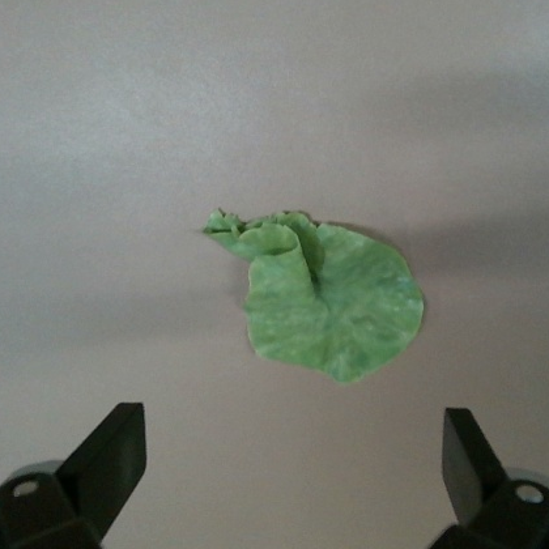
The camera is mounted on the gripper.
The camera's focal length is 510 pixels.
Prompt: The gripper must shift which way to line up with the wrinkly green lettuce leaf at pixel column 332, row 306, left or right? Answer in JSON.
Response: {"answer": "right"}

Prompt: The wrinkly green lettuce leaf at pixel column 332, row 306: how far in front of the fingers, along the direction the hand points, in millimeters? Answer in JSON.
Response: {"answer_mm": 166}

